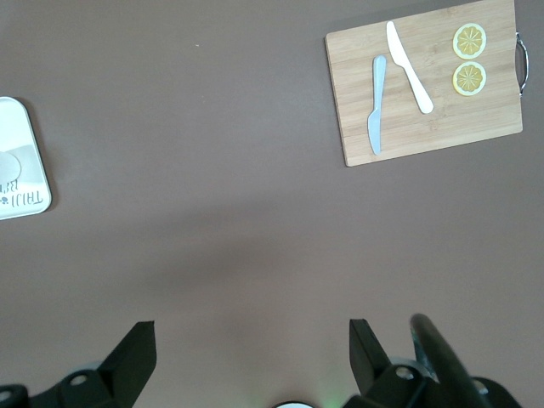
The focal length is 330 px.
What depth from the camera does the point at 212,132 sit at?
615 millimetres

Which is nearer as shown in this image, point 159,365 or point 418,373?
point 418,373

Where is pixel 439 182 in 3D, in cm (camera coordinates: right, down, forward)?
(31.9, -4.4, 62.8)

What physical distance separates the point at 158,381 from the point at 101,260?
0.287 metres

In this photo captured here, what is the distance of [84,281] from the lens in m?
0.663

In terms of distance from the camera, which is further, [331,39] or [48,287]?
[48,287]

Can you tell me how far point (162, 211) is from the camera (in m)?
0.639

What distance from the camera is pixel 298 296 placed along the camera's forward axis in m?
0.667

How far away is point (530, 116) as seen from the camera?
0.608 m

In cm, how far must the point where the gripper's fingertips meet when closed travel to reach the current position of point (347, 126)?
50.3

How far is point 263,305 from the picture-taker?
67.0 cm

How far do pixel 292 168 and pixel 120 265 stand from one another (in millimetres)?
395

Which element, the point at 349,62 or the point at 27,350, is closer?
the point at 349,62

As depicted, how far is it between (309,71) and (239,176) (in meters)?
0.231

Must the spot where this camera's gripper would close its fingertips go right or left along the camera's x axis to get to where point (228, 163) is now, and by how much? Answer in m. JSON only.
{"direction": "left", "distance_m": 0.076}

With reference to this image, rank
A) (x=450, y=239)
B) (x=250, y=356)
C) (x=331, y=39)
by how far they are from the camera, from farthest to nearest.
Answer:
(x=250, y=356) → (x=450, y=239) → (x=331, y=39)

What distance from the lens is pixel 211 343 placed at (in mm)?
684

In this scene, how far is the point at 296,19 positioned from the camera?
583 millimetres

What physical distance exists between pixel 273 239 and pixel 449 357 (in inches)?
20.36

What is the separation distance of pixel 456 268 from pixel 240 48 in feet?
1.955

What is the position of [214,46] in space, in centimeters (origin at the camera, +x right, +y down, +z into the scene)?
(-10.7, -28.7, 59.0)

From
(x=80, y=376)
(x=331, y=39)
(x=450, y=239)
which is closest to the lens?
(x=80, y=376)

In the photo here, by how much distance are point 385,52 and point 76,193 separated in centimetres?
63.5

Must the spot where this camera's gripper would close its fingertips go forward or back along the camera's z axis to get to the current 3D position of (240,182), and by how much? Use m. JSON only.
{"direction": "forward", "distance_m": 0.466}

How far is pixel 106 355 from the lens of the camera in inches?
27.11

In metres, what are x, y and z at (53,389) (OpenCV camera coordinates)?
(-0.070, 0.058, 0.103)

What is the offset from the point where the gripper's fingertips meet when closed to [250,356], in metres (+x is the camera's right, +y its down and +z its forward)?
(-0.039, 0.258, 0.525)
